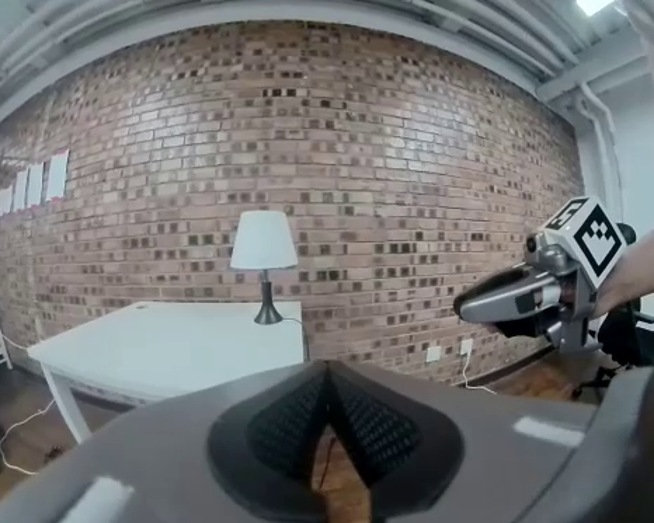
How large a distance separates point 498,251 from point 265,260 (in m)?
1.39

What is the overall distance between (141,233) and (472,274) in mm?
1783

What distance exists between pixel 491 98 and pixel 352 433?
198.4 cm

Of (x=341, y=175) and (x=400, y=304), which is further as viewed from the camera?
(x=400, y=304)

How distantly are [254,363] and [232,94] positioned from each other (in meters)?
1.17

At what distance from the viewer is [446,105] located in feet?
3.31

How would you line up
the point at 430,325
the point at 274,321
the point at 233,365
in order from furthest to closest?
the point at 430,325, the point at 274,321, the point at 233,365

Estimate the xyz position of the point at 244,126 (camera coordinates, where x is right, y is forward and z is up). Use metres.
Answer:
(-0.385, 0.856, 0.634)

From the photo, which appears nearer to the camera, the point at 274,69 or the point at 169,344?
the point at 169,344

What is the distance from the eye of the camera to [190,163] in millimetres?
830

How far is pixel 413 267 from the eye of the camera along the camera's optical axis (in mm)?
1040

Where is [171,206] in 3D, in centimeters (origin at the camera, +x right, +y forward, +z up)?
(-71.7, 83.4, 25.2)

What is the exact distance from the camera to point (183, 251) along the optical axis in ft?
2.82

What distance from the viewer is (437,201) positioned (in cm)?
103.7

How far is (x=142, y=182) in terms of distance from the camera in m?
0.80

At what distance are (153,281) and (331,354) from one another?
37.03 inches

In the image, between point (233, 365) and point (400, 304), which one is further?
point (400, 304)

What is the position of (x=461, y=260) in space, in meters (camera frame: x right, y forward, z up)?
(0.760, 1.090, 0.006)

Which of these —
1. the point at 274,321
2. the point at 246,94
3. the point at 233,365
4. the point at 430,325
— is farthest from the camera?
the point at 430,325

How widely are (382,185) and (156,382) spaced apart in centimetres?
108.7

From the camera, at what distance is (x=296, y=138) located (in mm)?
898

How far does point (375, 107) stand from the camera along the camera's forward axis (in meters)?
0.94

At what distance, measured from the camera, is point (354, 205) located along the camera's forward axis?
0.97 m
